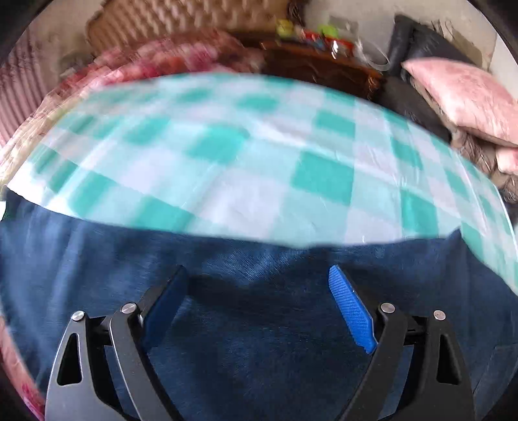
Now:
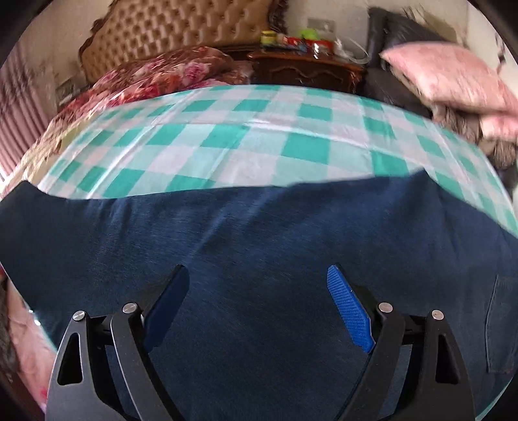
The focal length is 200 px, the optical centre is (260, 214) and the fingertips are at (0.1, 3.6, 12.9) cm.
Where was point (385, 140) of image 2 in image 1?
[414, 174]
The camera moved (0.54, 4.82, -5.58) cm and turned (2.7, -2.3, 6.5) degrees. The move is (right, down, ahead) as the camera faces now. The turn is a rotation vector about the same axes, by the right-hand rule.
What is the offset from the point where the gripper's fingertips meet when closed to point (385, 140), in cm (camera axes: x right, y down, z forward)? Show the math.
Same point in image 1: (414, 174)
Lens distortion: too large to triangulate
Depth ≈ 24.2 cm
Right of the camera ≈ 18.7 cm
Down from the camera ≈ -11.1 cm
From the fingertips = (right, down, depth) − fingertips = (18.7, -11.1, 24.2) − (0.1, 3.6, 12.9) = (18.6, -14.7, 11.3) cm
Between the fingers? no
